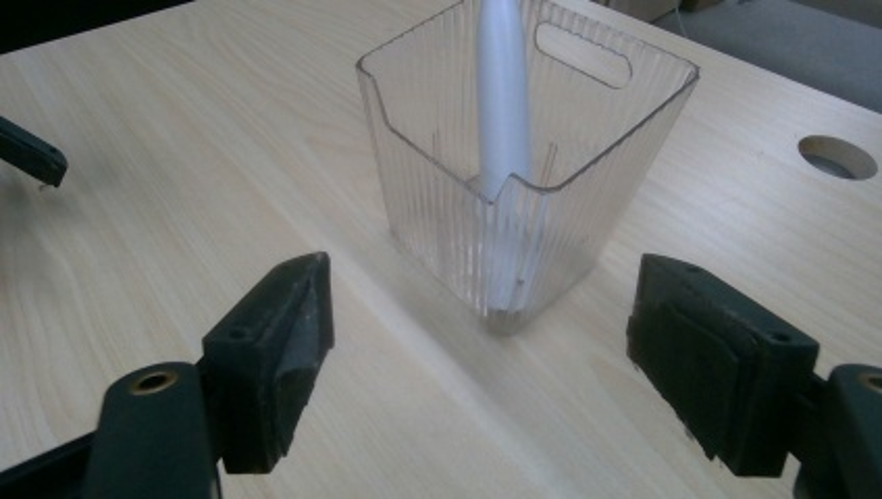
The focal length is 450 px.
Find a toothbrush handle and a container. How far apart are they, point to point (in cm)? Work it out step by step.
Toothbrush handle: at (500, 86), depth ≈ 20.1 cm
Container: at (521, 198), depth ≈ 14.9 cm
Gap across the image ≈ 5.6 cm
Depth gap = 20.1 - 14.9 = 5.2 cm
Total distance = √(gap across the image² + depth gap²) = √(5.6² + 5.2²) = 7.6 cm
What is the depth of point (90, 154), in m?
0.314
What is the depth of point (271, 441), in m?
0.069
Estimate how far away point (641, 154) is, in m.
0.178
